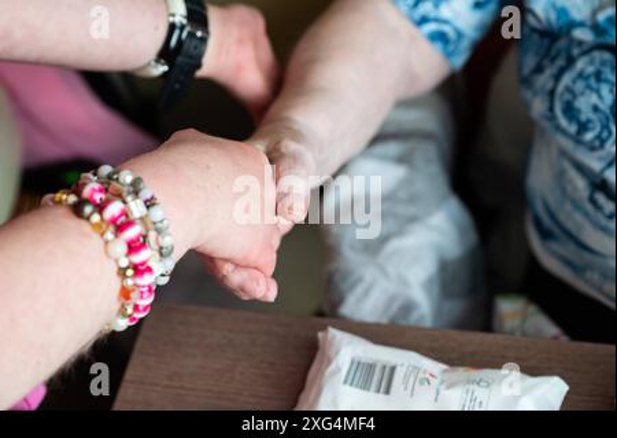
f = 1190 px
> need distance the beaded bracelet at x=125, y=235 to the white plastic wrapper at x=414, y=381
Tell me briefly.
Looks like 19.5cm.
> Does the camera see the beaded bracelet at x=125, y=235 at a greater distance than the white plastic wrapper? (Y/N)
N
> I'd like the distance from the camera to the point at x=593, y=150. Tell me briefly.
Around 79.1cm.
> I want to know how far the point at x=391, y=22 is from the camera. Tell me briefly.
The point at x=391, y=22 sits about 82.1cm away.
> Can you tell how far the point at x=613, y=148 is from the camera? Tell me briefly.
Roughly 78.1cm from the viewpoint.
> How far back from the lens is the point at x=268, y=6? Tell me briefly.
The point at x=268, y=6 sits about 92.6cm away.
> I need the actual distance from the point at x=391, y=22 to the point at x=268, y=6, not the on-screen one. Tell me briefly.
Around 14.1cm, point to point.
